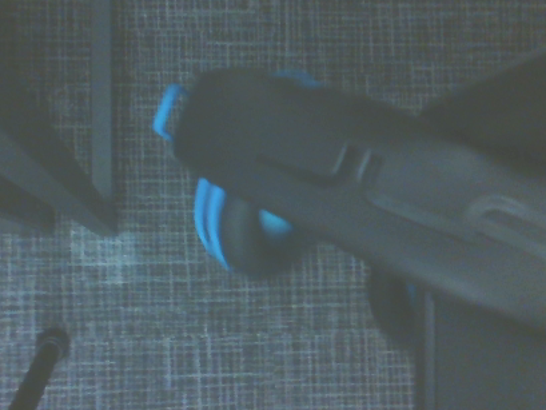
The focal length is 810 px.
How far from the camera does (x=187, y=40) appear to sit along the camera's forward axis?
0.830 meters

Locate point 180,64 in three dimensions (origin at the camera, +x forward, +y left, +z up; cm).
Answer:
(82.8, 9.5, 14.5)

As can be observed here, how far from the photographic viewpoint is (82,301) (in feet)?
2.642

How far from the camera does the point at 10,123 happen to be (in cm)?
20.5

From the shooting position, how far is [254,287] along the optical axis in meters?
0.826

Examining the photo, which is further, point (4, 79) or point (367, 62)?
point (367, 62)

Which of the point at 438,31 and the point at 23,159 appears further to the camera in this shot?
the point at 438,31

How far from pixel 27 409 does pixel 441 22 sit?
1.840 feet

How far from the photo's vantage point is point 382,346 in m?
0.840

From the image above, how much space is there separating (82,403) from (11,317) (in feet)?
0.366

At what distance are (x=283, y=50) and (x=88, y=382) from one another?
0.392 m

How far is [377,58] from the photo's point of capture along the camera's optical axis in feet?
2.800

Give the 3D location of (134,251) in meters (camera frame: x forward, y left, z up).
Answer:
(0.814, 0.141, -0.048)

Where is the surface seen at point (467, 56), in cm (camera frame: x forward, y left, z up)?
(86.5, -20.3, 15.6)

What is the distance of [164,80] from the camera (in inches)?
32.50

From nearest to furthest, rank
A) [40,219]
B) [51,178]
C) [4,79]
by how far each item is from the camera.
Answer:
[4,79]
[51,178]
[40,219]

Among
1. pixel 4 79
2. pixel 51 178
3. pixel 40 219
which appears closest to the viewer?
pixel 4 79

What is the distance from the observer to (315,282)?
2.739ft

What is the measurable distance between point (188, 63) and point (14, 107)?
634mm

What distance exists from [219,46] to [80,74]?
145mm

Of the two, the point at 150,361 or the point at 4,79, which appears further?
the point at 150,361

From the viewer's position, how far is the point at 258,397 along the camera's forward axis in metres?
0.821

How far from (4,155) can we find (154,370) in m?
0.605
